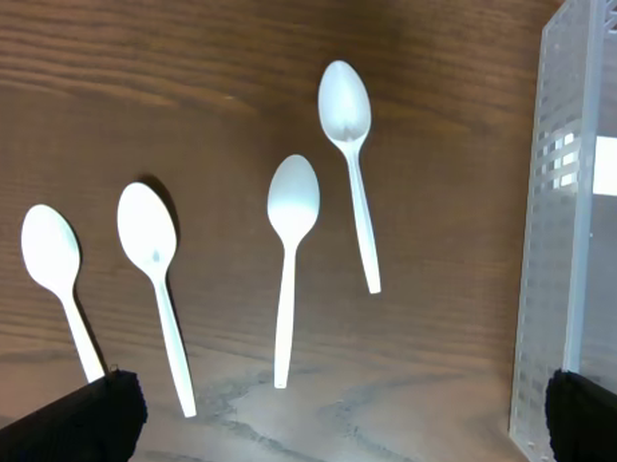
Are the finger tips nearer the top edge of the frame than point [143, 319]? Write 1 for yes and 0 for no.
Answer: 0
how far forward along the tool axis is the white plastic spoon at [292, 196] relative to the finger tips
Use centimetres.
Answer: roughly 22.7 cm
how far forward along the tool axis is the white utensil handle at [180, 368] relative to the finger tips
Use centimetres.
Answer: roughly 16.7 cm
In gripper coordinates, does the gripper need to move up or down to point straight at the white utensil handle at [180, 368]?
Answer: down
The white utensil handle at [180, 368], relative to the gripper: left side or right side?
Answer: left
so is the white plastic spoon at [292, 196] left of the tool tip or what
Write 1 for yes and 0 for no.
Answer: 1
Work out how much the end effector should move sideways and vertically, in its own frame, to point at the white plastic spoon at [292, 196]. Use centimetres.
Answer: left by 3.3 cm, down by 3.7 cm
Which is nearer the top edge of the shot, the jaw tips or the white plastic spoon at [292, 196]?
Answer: the white plastic spoon at [292, 196]
